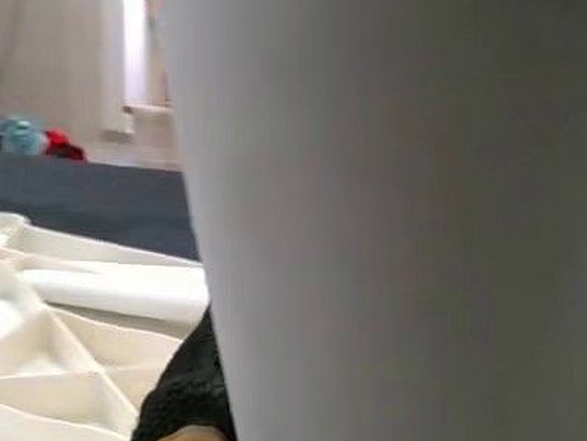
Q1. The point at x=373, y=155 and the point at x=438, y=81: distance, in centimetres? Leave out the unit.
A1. 0.8

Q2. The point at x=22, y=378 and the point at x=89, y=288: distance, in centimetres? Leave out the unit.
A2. 11.1

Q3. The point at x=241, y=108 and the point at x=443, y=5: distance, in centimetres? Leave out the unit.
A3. 1.9

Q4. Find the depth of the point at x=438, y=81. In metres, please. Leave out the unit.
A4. 0.042

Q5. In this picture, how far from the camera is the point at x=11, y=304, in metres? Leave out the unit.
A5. 0.477

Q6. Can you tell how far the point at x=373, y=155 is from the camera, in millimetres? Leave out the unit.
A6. 46

